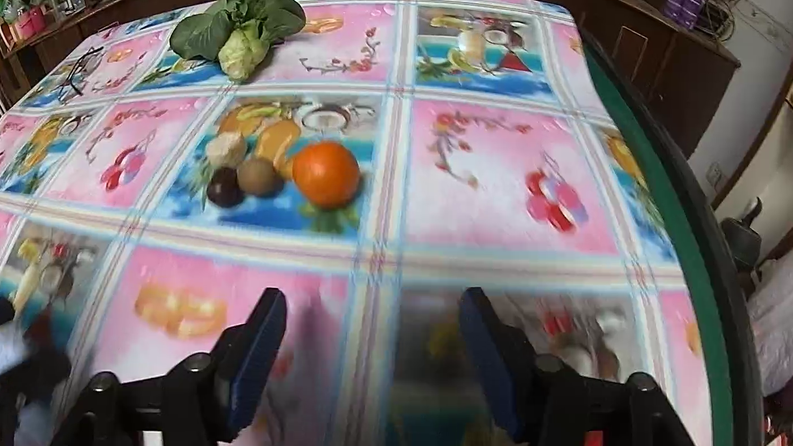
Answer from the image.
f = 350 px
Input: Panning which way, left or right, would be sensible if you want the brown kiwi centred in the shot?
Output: Left.
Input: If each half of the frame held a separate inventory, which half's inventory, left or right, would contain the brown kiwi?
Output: Left.
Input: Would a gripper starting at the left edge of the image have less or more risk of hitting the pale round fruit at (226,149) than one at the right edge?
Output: More.
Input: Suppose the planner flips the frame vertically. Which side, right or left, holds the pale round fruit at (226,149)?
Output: Left.
